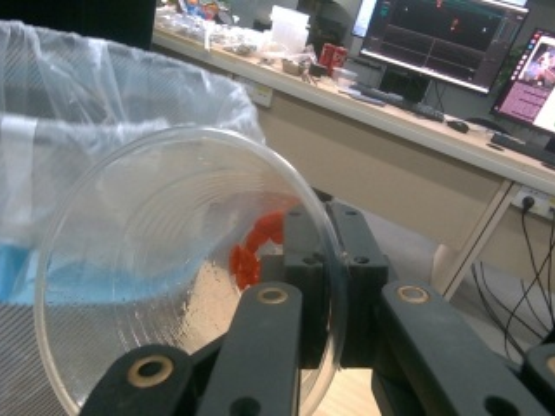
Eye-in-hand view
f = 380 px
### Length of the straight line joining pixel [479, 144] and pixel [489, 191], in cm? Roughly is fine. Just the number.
17

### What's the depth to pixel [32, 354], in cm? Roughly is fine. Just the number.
23

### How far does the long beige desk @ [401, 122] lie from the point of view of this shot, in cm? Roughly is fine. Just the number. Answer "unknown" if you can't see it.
135

